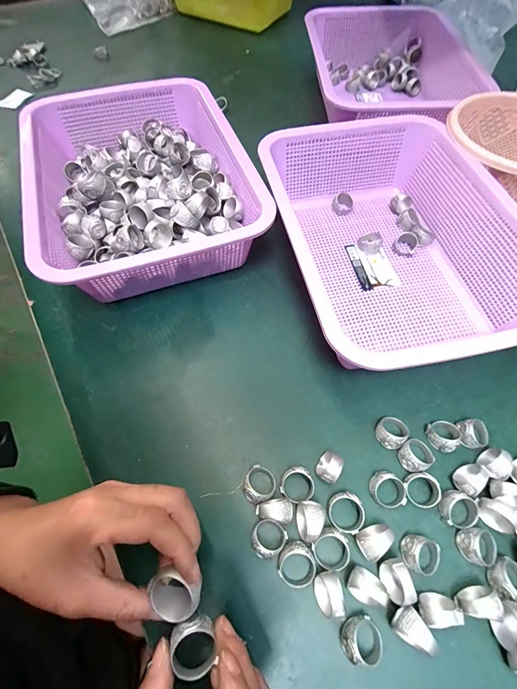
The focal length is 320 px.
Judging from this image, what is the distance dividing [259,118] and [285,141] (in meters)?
0.262

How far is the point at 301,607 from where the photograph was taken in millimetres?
227

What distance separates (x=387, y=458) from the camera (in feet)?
0.899

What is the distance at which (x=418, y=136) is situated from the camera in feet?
1.265

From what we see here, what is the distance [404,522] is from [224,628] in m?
0.155

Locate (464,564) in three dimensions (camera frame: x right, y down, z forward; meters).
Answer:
(0.152, 0.162, 0.238)

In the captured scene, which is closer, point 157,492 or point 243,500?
point 157,492

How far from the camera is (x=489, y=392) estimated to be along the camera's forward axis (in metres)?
0.305

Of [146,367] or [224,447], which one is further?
[146,367]

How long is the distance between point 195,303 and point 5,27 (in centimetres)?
71.6

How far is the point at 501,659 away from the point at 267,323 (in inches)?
11.98

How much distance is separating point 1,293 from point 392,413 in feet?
4.493

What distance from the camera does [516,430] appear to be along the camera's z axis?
28.8 cm

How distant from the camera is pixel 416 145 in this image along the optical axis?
39.3 cm

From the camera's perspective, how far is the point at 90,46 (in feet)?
1.975

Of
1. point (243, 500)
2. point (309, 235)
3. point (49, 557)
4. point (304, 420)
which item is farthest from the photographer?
point (309, 235)

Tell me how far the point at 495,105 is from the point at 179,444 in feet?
1.759

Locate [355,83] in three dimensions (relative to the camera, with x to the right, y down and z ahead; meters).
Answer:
(0.163, -0.440, 0.545)

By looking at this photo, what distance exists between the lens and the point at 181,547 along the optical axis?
0.168m

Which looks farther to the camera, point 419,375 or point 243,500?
point 419,375

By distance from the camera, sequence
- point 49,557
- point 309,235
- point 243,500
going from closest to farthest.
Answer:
point 49,557 < point 243,500 < point 309,235

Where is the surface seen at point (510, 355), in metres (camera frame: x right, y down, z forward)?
(0.249, 0.011, 0.320)

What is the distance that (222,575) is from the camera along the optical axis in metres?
0.235
